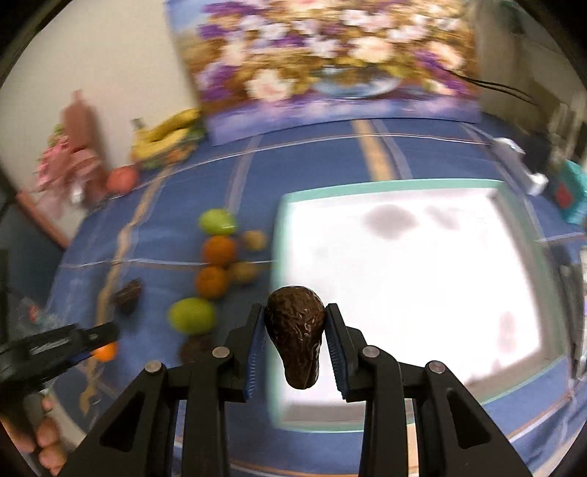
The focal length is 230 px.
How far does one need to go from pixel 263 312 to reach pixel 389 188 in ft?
0.661

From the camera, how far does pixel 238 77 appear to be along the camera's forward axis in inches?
12.64

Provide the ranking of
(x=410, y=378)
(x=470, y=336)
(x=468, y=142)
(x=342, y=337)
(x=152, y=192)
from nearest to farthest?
1. (x=410, y=378)
2. (x=342, y=337)
3. (x=470, y=336)
4. (x=468, y=142)
5. (x=152, y=192)

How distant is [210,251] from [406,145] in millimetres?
319

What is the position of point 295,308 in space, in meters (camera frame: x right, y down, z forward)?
(0.002, 0.027, 0.105)

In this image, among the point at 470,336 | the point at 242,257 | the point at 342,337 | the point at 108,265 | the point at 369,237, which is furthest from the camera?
the point at 108,265

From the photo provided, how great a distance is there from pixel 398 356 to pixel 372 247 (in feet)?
0.367

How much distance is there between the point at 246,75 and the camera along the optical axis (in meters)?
0.318

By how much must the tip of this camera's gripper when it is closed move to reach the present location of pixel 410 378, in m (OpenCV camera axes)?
(0.042, 0.009, -0.065)

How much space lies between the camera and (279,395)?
0.495 feet

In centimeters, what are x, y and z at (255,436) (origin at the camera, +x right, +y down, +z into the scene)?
(-3.3, 16.5, 14.8)

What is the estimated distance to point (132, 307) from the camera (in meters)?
0.246

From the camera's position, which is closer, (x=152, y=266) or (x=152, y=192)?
(x=152, y=266)

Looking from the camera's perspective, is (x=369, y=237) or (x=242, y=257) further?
(x=242, y=257)

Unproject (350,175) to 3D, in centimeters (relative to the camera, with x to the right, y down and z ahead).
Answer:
(7.7, -10.1, 27.9)

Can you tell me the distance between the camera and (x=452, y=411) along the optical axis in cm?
4.6

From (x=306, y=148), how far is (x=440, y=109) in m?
0.295

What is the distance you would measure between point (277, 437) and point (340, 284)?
0.156m

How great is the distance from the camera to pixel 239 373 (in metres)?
0.069

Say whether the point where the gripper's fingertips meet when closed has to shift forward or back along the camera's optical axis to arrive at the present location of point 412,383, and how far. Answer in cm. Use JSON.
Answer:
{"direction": "back", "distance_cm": 6.8}

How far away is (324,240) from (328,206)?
4.4cm

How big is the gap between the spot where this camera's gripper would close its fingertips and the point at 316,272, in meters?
0.097

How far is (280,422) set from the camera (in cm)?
13.1

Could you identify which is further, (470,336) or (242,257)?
(242,257)

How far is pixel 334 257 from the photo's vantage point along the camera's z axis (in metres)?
0.226

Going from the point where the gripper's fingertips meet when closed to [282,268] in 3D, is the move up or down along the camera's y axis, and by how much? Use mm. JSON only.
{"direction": "up", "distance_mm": 21}

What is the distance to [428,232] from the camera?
0.214m
